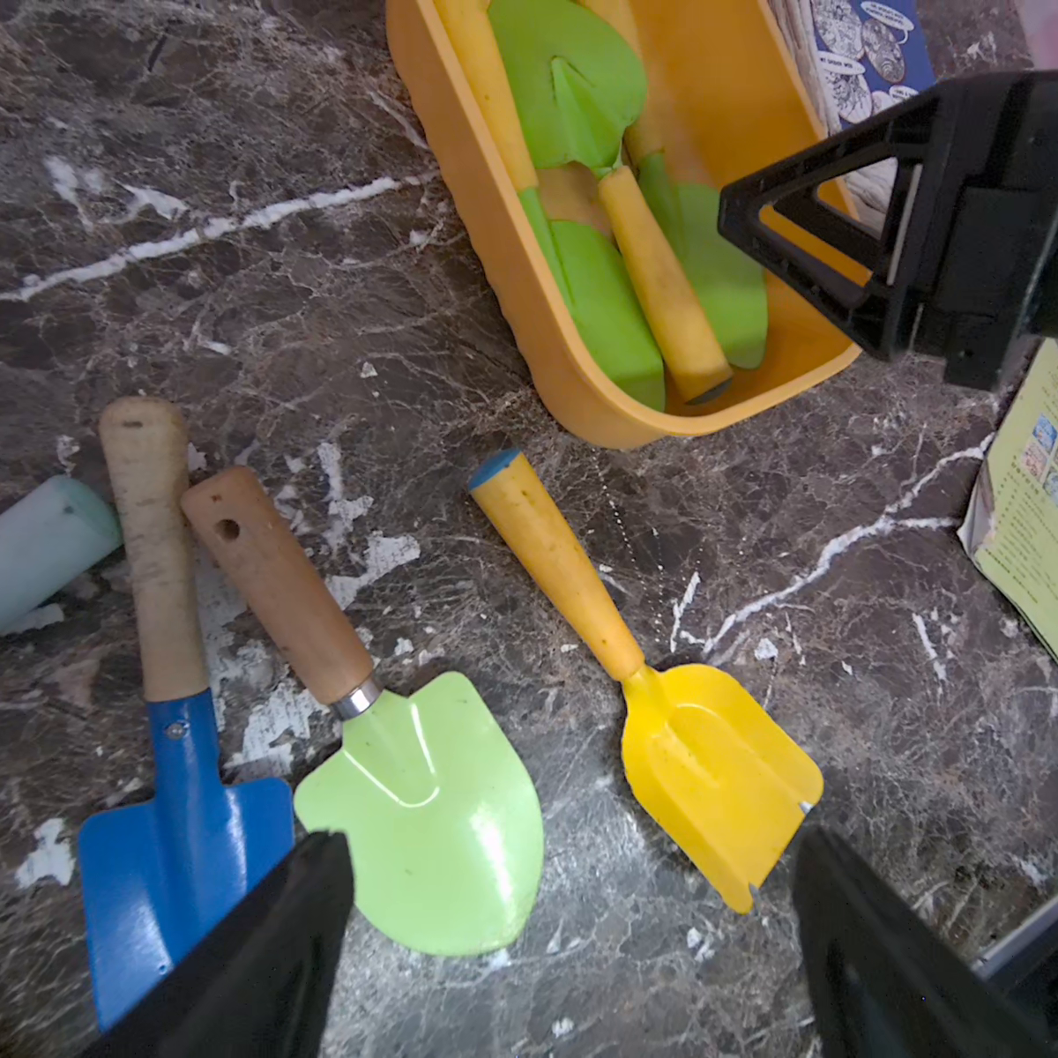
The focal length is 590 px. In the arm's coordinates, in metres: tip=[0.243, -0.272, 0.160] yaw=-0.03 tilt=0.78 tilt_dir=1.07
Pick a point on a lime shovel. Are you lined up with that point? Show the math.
Lime shovel: pixel (420, 804)
Going straight down, the gripper lands at: (414, 747)
Error right in the image ≈ 0.005 m
Error up in the image ≈ -0.020 m
Image right, in the arm's axes = (cos(yaw), sin(yaw)) = (cos(-0.03), sin(-0.03)) = (1.000, -0.030)
Image up, in the arm's axes = (-sin(yaw), cos(yaw)) = (0.030, 1.000)
Move = error right × image right + error up × image up = 0.005 × (1.000, -0.030) + (-0.020) × (0.030, 1.000) = (0.004, -0.020) m
Target = tip + move = (0.243, -0.272) + (0.004, -0.020) = (0.247, -0.292) m
Distance to move = √(0.004² + (-0.020)²) = 0.02040 m
Lined up (within 0.02 m)? 0.02040 ≥ 0.02, so no
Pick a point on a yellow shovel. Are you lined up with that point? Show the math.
Yellow shovel: pixel (597, 614)
Going straight down, the gripper lands at: (414, 747)
Error right in the image ≈ 0.070 m
Error up in the image ≈ 0.047 m
Image right, in the arm's axes = (cos(yaw), sin(yaw)) = (cos(-0.03), sin(-0.03)) = (1.000, -0.030)
Image up, in the arm's axes = (-sin(yaw), cos(yaw)) = (0.030, 1.000)
Move = error right × image right + error up × image up = 0.070 × (1.000, -0.030) + 0.047 × (0.030, 1.000) = (0.071, 0.045) m
Target = tip + move = (0.243, -0.272) + (0.071, 0.045) = (0.314, -0.227) m
Distance to move = √(0.071² + 0.045²) = 0.084 m
Lined up (within 0.02 m)? 0.084 ≥ 0.02, so no
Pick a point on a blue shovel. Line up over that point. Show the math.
Blue shovel: pixel (174, 826)
Going straight down, the gripper lands at: (414, 747)
Error right in the image ≈ -0.074 m
Error up in the image ≈ -0.018 m
Image right, in the arm's axes = (cos(yaw), sin(yaw)) = (cos(-0.03), sin(-0.03)) = (1.000, -0.030)
Image up, in the arm's axes = (-sin(yaw), cos(yaw)) = (0.030, 1.000)
Move = error right × image right + error up × image up = -0.074 × (1.000, -0.030) + (-0.018) × (0.030, 1.000) = (-0.075, -0.016) m
Target = tip + move = (0.243, -0.272) + (-0.075, -0.016) = (0.168, -0.288) m
Distance to move = √((-0.075)² + (-0.016)²) = 0.077 m
Lined up before moving (within 0.02 m)? 0.077 ≥ 0.02, so no
